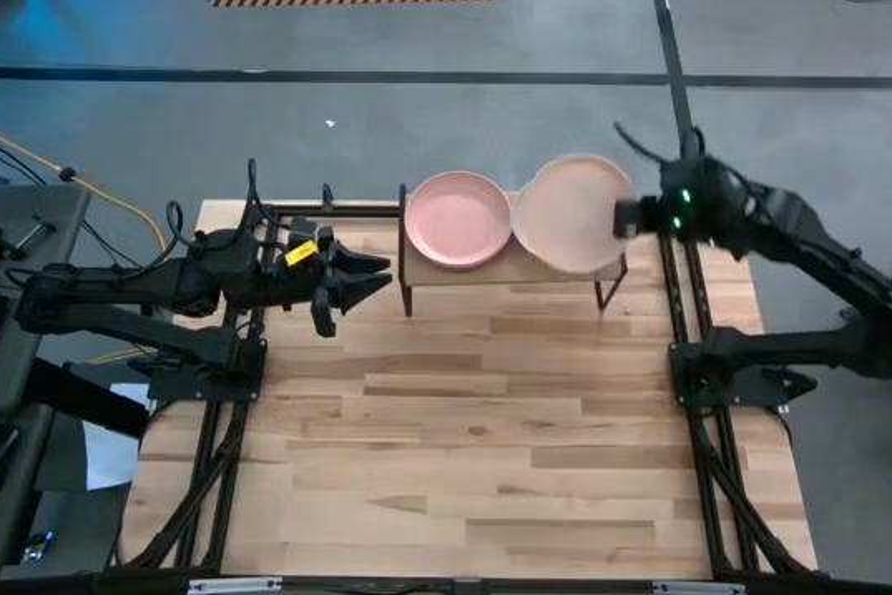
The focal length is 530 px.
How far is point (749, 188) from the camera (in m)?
0.652
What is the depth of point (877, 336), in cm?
66.4
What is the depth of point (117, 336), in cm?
81.7
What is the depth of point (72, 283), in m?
0.677
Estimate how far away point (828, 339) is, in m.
0.763
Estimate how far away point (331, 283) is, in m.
0.659
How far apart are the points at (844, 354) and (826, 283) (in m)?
0.142
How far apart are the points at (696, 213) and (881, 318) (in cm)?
25.4
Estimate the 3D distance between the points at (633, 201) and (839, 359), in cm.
37.4
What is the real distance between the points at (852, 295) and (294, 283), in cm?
69.1
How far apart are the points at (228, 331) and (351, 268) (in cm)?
34.0
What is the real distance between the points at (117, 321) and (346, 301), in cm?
39.1
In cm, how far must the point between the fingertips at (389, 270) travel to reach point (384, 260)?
1.8
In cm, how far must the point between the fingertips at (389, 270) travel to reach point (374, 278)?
3.2
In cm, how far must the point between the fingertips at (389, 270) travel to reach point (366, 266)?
3.6
